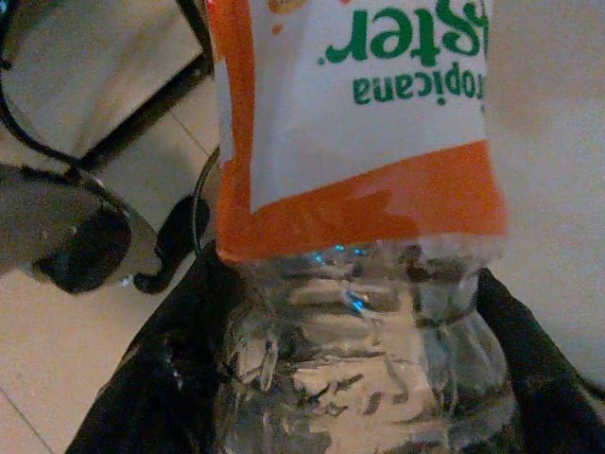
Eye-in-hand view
how far is the point at x=170, y=200 from the point at x=246, y=220 in real life
[mm] 637
Quick one: depth of the point at x=246, y=220? [mm] 66
Which is farther away in this picture, the point at x=170, y=200 or the point at x=314, y=193? point at x=170, y=200
How far away from the viewer does the point at x=304, y=112 sit? [mm] 61
Length of the straight line joining the point at x=442, y=414 and the point at x=304, y=112? [mm] 53
